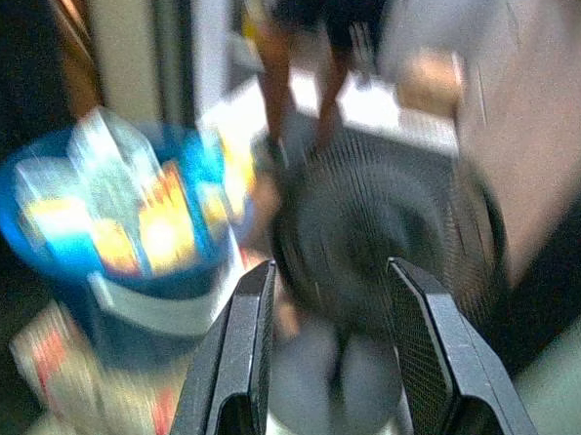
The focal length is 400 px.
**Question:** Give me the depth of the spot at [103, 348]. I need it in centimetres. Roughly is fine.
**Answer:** about 59 centimetres

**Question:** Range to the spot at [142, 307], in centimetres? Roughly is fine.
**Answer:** about 48 centimetres

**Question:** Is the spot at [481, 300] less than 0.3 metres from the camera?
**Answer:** no

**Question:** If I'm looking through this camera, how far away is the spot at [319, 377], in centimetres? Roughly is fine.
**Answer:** about 91 centimetres

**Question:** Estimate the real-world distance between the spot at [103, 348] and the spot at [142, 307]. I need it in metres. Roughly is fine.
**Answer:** about 0.17 metres

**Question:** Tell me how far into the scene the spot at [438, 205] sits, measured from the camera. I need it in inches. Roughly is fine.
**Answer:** about 22 inches

